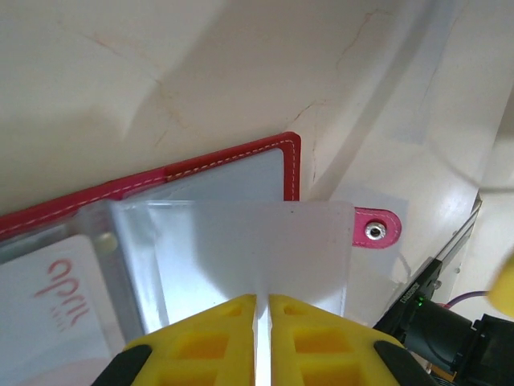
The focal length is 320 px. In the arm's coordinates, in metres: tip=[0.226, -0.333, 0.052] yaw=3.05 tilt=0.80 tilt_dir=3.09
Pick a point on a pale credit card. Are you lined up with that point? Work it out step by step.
Pale credit card: at (56, 298)
Going straight down, the gripper lands at: (229, 286)
Offset right in the picture ≈ -0.044 m
Offset up in the picture ≈ 0.017 m (measured in the arm's xy plane; from this camera angle, the point appears below the landing spot)
Picture right, in the arm's axes = (cos(yaw), sin(yaw)) = (cos(3.05), sin(3.05)) = (-0.996, 0.091)
Picture up, in the arm's axes = (-sin(yaw), cos(yaw)) = (-0.091, -0.996)
Move = offset right × picture right + offset up × picture up = -0.044 × (-0.996, 0.091) + 0.017 × (-0.091, -0.996) = (0.042, -0.021) m
New position = tip + move = (0.226, -0.333) + (0.042, -0.021) = (0.268, -0.354) m
Distance to move = √(0.042² + (-0.021)²) = 0.047 m
Lined up (within 0.02 m)? 0.047 ≥ 0.02, so no
